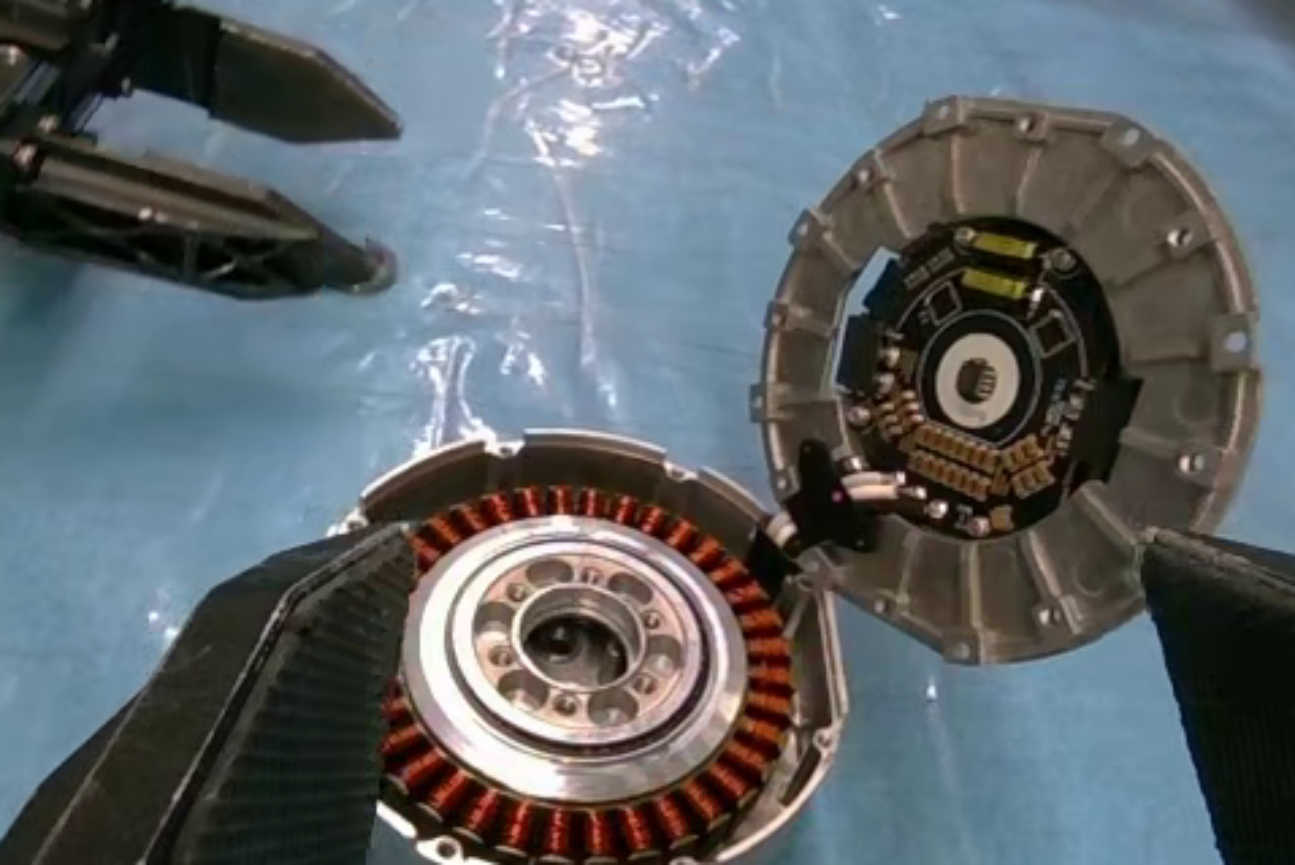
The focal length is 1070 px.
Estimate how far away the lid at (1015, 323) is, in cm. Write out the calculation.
Physical span ≈ 8.8 cm
Edges: (974, 661), (1042, 107)
Span in pixels = √((1042 - 974)² + (661 - 107)²) = 558 px
Distance from the camera = focal length · physical span / span in pixels = 1070 · 8.8 / 558 = 16.9 cm
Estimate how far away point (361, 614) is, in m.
0.087
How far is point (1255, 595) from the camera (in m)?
0.082
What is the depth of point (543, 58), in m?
0.413
